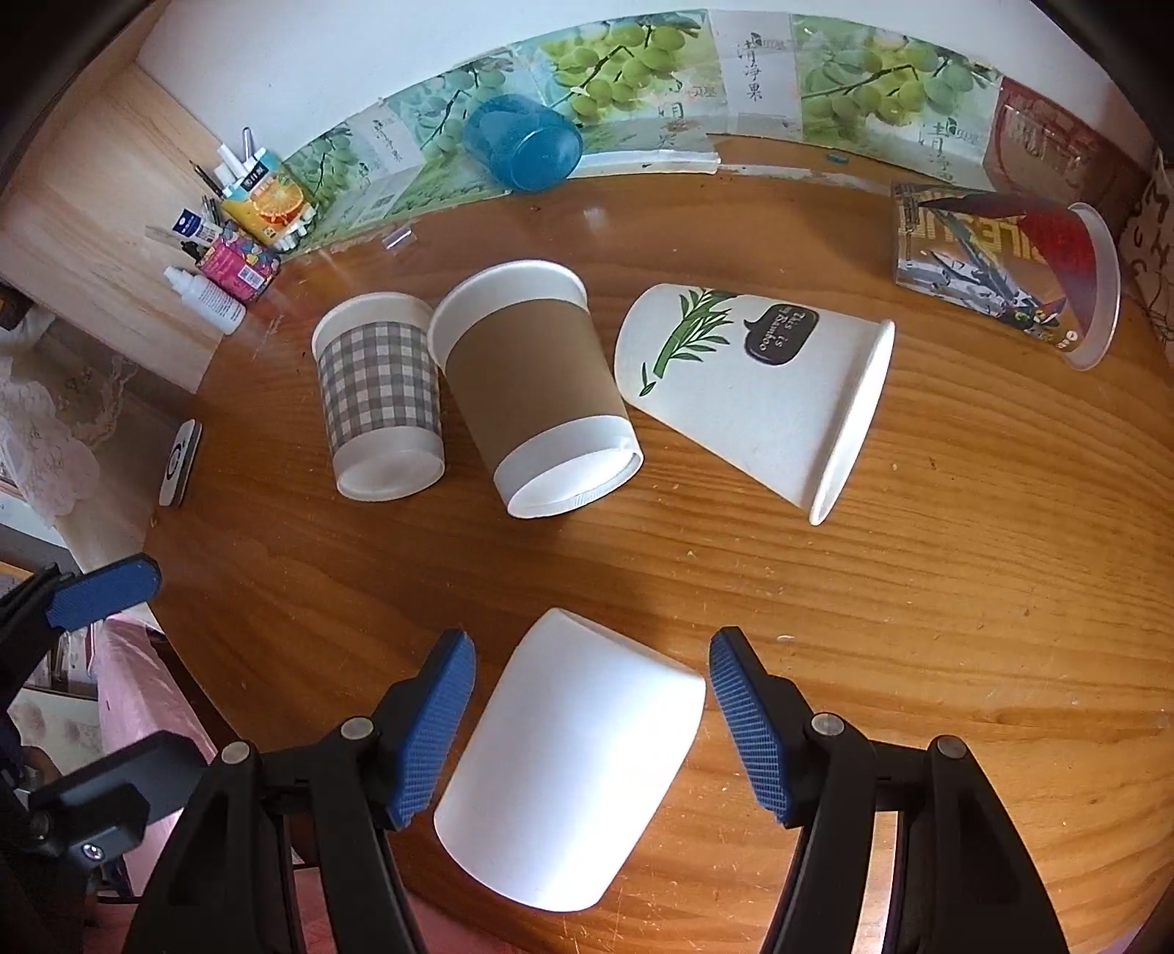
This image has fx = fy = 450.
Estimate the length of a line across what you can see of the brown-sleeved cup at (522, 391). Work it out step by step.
Physical size ≈ 5.6 cm
Edges: (461, 413), (607, 362)
Size in the image = √((607 - 461)² + (413 - 362)²) = 155 px
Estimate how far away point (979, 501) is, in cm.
13.8
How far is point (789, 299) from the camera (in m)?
0.186
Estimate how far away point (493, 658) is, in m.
0.183
